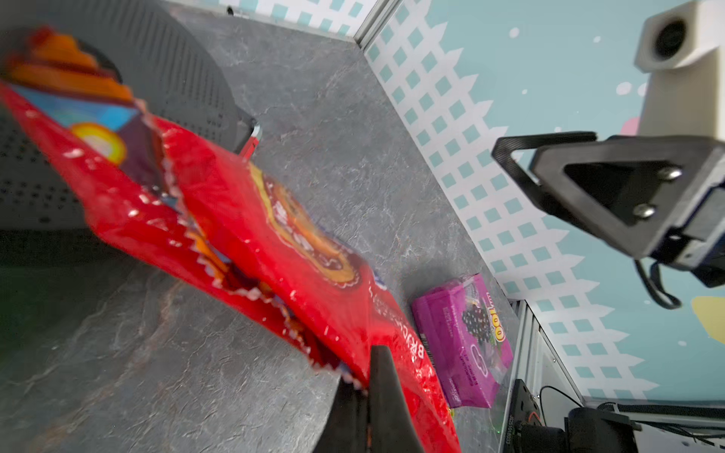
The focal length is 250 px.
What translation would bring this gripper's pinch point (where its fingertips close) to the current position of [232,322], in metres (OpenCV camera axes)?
(-0.114, 0.031, 0.120)

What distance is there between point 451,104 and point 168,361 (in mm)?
601

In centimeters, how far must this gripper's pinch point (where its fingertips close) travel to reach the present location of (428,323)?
25.8

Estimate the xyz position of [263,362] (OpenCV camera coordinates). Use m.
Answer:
(-0.089, 0.115, 0.219)

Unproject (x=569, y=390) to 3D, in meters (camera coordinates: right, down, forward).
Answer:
(0.459, 0.360, 0.569)

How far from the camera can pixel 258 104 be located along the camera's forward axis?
322 mm

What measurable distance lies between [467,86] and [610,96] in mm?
233

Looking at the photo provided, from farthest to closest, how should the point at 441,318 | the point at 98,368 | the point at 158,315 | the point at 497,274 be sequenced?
the point at 497,274 > the point at 441,318 > the point at 158,315 > the point at 98,368

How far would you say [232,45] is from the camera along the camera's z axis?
1.082 feet

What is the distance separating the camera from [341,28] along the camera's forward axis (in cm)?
55.8

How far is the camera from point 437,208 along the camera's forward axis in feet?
1.70

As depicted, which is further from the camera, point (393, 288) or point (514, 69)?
point (514, 69)

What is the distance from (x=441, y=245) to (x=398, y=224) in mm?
114

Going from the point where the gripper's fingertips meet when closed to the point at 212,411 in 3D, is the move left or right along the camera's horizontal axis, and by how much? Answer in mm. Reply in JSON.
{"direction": "left", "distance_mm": 113}

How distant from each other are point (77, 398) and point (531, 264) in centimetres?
69.1

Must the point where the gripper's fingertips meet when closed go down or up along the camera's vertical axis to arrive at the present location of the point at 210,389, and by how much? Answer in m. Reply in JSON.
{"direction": "down", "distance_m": 0.069}

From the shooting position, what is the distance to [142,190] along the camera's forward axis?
0.07 metres

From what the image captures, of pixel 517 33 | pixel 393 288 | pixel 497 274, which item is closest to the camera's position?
pixel 393 288

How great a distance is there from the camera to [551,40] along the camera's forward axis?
435 mm

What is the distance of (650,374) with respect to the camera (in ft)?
1.70

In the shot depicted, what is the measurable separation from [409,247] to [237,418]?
0.962 ft

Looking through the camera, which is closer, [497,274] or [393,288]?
[393,288]

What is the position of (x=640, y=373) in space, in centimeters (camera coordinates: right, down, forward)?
(57.2, 29.8, 52.5)

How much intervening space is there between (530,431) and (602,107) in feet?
1.64

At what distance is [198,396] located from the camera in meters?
0.18

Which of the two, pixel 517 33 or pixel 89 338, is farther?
pixel 517 33

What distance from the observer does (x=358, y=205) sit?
1.217ft
